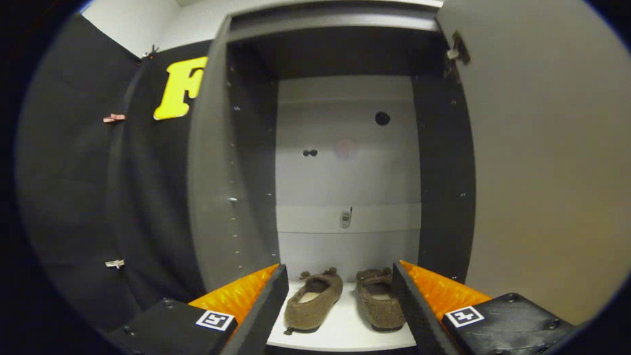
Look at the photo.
checking depth order, the surface at column 289, row 27 or the surface at column 327, row 107 nearer the camera? Reply in plain English.
Answer:
The surface at column 289, row 27 is closer to the camera.
Guess how far the surface at column 394, row 9 is from the lens. Reply in plain English.
Answer:
I'd say 259 mm.
How far away does the surface at column 229, row 24 sit from the point where this was shot? Reply in plain English.
Answer:
It's roughly 286 mm from the lens.
How far off is the surface at column 301, row 144 from whoever took this picture? Reply in plain English.
Answer:
The camera is 535 mm from the surface at column 301, row 144.
What depth does the camera see the surface at column 295, row 165 at? Reply in plain English.
Answer:
535 mm, roughly.
